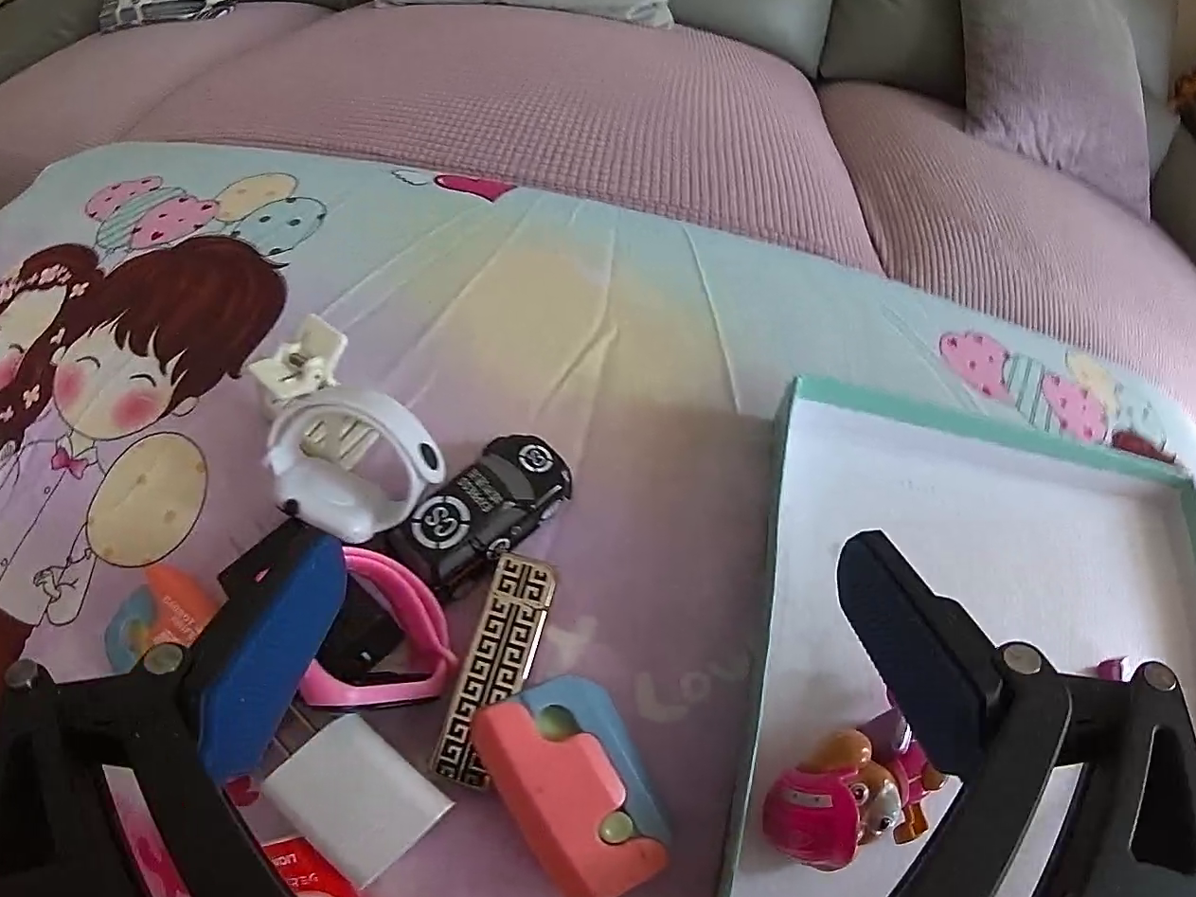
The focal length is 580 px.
Q: Say which is nearer to the lens: the toy puppy or the black toy car.
A: toy puppy
Q: Say which is more distant from the camera: the white clip-on gadget or the pink-and-blue case.
A: white clip-on gadget
Q: Which is farther out, the white charger block or the gold patterned lighter?
A: gold patterned lighter
Q: How much is the width of the black toy car in cm?
A: 3.2
